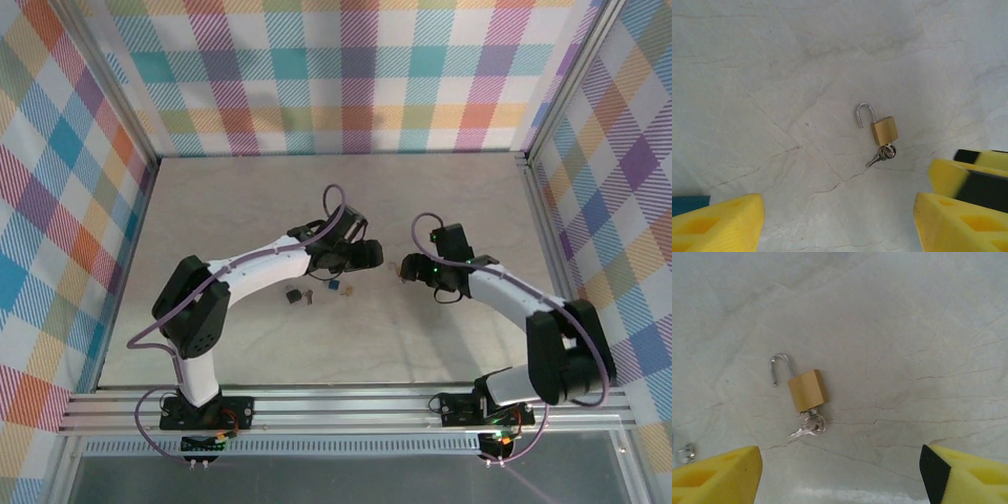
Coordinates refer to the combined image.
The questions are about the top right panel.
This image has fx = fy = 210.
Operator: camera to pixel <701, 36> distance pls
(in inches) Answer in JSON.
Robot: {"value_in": 5.7}
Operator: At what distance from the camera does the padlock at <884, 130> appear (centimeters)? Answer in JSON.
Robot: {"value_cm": 21.0}
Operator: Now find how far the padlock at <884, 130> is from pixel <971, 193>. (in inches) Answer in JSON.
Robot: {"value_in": 3.6}
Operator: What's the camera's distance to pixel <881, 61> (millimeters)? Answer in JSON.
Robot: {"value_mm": 217}
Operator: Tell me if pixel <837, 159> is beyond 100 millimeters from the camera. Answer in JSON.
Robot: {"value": true}
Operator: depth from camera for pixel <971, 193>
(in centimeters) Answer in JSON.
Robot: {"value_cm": 14.6}
